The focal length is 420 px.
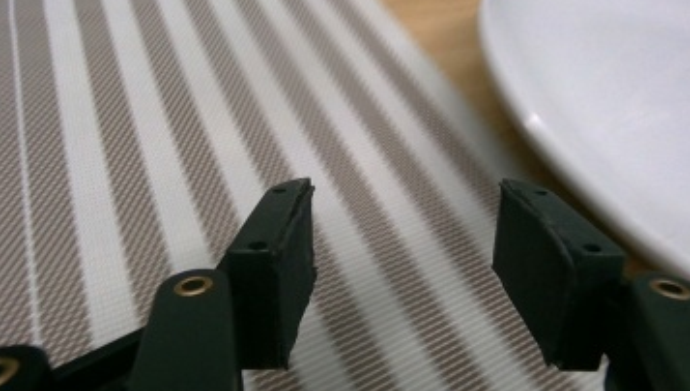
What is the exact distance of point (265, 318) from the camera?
0.068m

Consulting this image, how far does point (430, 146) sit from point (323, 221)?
0.180 feet

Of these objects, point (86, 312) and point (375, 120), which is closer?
point (86, 312)

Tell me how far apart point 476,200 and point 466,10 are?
12.8 centimetres

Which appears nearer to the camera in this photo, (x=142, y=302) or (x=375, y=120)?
(x=142, y=302)

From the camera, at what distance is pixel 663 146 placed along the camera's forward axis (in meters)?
0.169

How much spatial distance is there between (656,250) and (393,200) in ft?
0.271

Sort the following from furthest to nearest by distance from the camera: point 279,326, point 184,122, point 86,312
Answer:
point 184,122 > point 86,312 > point 279,326

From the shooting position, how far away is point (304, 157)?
0.507ft

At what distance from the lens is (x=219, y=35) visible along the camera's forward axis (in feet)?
0.624

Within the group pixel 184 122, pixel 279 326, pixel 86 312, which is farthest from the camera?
pixel 184 122

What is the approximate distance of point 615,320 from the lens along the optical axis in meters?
0.066

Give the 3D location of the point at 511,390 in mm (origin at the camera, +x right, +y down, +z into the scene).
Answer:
(46, 54, 114)

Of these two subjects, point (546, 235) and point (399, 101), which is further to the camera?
point (399, 101)

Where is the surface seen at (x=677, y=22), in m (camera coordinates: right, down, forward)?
(0.179, -0.093, 0.214)

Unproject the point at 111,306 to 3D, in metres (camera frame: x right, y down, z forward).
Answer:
(-0.064, 0.031, 0.119)

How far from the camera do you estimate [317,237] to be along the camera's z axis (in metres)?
0.136

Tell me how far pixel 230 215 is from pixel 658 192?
0.158m

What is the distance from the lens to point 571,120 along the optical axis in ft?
0.547

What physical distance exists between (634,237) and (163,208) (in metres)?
0.149

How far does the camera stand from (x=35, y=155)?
141 millimetres

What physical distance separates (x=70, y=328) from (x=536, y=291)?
0.116 metres

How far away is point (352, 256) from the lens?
0.134m
